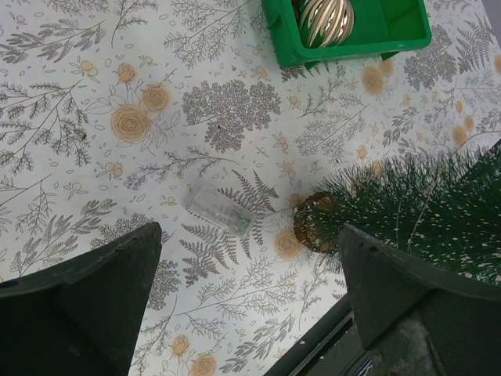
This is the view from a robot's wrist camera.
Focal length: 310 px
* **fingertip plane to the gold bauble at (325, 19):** 306 mm
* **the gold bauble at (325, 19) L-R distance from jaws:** right 87 mm
